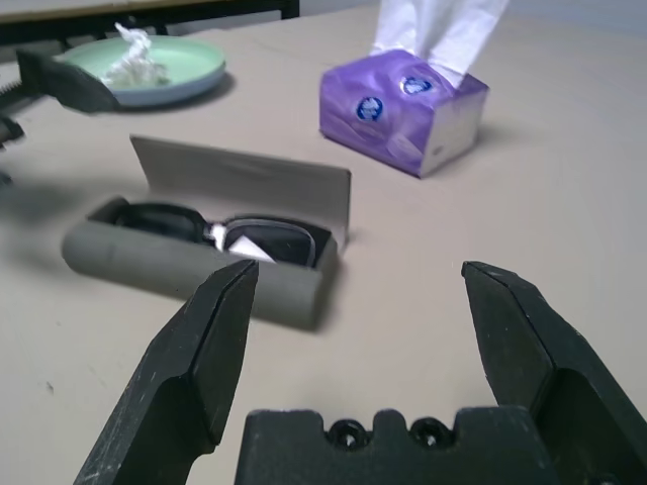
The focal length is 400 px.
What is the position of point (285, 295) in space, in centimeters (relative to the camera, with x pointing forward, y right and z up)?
(20.1, -1.7, -2.7)

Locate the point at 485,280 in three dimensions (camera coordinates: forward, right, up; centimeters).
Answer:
(10.8, 4.5, -1.1)

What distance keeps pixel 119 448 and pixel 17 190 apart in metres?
0.317

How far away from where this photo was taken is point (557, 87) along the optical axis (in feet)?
1.786

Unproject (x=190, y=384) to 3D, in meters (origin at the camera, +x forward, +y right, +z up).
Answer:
(0.077, -0.025, -0.028)

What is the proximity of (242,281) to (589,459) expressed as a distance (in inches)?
3.32

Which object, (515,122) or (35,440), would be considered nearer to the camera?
(35,440)

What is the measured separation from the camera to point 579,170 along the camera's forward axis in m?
0.354

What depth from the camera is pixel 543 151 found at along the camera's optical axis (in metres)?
0.385

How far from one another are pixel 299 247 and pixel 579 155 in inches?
12.46

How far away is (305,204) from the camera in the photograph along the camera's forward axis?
27.1cm

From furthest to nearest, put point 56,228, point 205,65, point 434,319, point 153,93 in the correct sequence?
point 205,65 > point 153,93 > point 56,228 > point 434,319

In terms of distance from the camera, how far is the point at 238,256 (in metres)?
0.212

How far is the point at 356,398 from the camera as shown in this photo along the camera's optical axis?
0.579ft

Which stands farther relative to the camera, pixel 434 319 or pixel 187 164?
pixel 187 164

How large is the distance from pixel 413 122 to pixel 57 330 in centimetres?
27.4

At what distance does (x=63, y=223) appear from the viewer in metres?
0.269

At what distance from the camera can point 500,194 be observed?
31.7 cm

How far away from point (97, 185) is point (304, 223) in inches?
7.24

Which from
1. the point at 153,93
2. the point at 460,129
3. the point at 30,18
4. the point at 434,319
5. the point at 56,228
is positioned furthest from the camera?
the point at 30,18

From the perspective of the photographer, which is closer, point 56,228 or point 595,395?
point 595,395

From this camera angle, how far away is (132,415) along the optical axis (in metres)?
0.067

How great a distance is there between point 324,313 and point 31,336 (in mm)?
148
